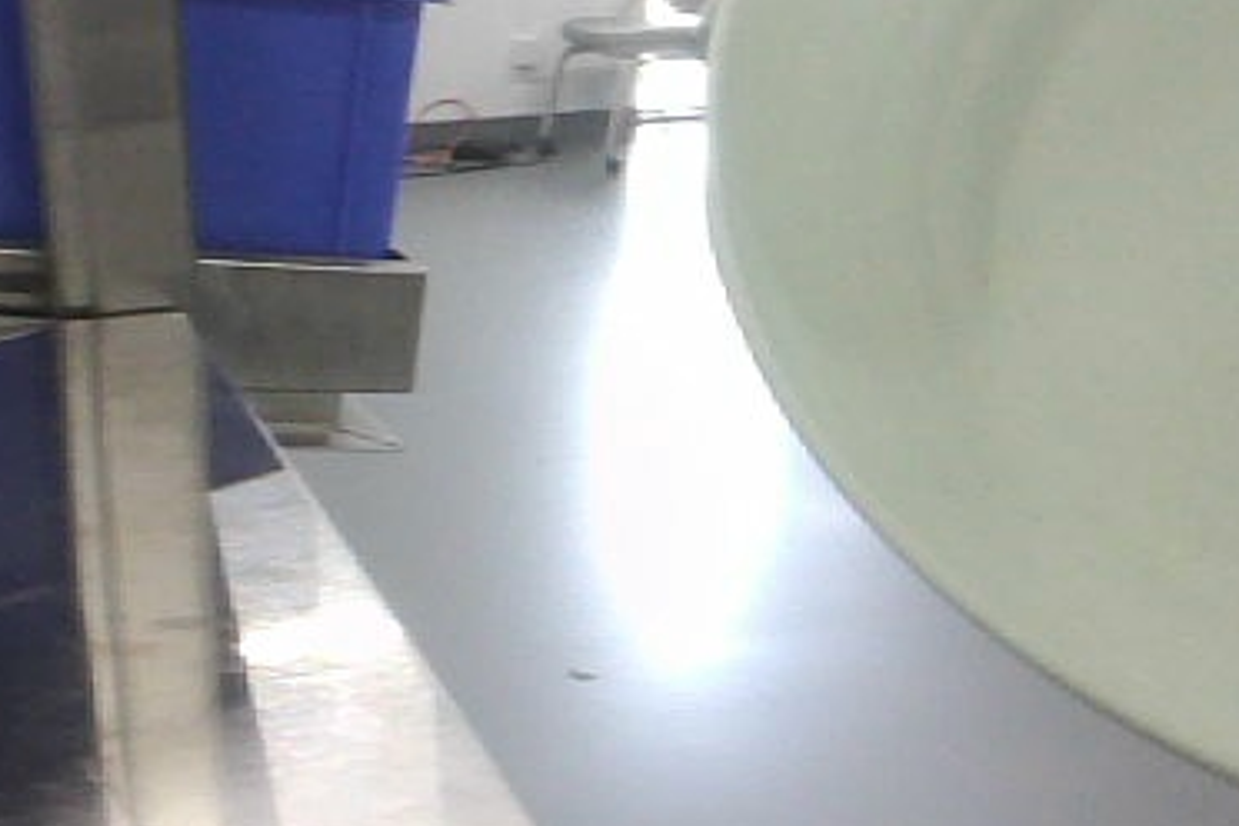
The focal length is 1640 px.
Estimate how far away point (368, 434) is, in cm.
92.1
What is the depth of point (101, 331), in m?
0.765
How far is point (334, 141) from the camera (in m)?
0.856
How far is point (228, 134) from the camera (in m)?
0.839
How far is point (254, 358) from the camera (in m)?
0.849
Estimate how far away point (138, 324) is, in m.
0.766
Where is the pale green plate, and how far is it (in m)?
(1074, 144), 0.241 m
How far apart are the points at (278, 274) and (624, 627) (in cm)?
145.4
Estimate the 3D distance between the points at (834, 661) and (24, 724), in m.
1.758
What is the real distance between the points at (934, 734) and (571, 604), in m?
0.575
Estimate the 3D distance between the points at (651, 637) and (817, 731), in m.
0.316
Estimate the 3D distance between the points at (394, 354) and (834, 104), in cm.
63.1
